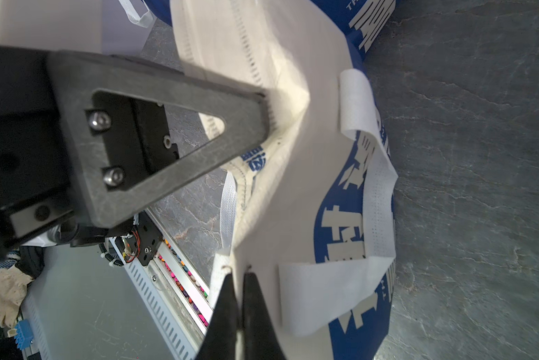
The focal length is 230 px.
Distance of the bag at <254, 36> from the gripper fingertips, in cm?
9.3 centimetres
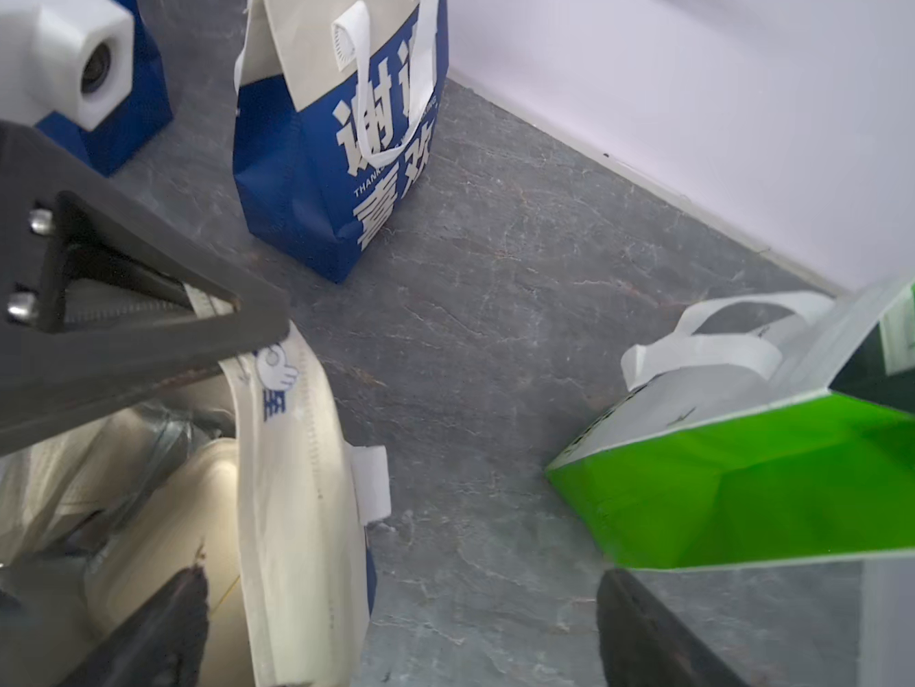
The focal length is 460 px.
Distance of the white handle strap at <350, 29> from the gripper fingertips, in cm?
30.5 centimetres
